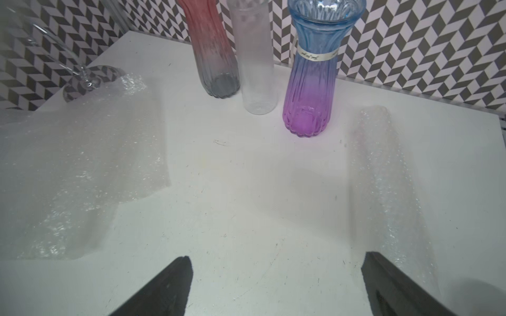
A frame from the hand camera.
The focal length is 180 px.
> In the camera image, with column numbers increasing leftward, does the vase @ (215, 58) have a larger or smaller column number than the gripper?
larger
> In an image editor, if I drag the gripper horizontally until it overlaps the vase, which direction, right or left, do I drag?
left
